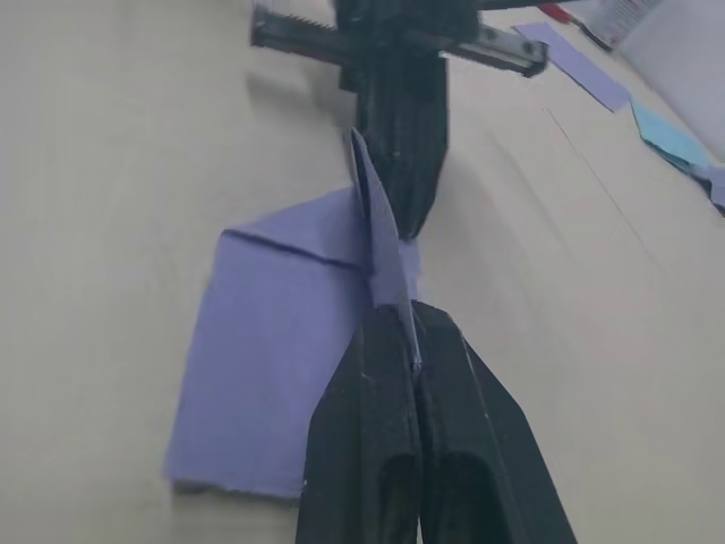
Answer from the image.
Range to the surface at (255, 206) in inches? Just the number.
6.5
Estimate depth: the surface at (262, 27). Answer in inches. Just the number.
7.0
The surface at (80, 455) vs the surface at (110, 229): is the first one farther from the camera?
Nope.
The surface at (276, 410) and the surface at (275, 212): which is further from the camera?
surface at (275, 212)
